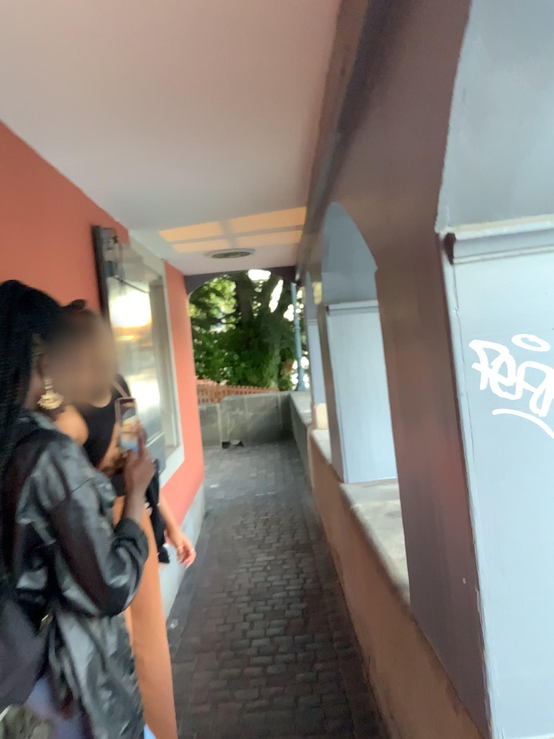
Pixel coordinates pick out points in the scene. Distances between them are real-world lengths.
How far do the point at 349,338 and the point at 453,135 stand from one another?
2312mm

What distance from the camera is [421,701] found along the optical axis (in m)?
1.51

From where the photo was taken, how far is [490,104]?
0.92m

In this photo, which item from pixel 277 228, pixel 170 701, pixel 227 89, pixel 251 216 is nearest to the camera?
pixel 227 89

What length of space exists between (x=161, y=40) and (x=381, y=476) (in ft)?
7.32

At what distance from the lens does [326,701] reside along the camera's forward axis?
2.53 meters

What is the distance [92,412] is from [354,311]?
1700mm

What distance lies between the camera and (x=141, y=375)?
4336 mm

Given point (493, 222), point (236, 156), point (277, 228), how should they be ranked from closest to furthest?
point (493, 222)
point (236, 156)
point (277, 228)

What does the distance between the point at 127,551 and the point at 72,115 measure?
1259mm

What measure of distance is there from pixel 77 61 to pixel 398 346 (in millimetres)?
1022

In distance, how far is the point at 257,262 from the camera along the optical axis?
4.71m

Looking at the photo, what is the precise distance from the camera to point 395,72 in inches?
45.1

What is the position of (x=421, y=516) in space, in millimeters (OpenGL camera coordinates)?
(340, -362, -1448)

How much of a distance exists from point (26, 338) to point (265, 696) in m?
2.06

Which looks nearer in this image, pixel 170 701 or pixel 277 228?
pixel 170 701

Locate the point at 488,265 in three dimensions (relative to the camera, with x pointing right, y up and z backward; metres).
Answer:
(0.37, 0.17, -1.07)

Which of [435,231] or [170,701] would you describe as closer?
[435,231]

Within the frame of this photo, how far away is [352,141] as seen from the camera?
1.54 meters

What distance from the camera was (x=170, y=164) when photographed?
232 centimetres

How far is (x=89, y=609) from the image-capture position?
1145 mm

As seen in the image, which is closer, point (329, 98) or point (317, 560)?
point (329, 98)

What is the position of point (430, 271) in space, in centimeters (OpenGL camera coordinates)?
(29, 17, -115)
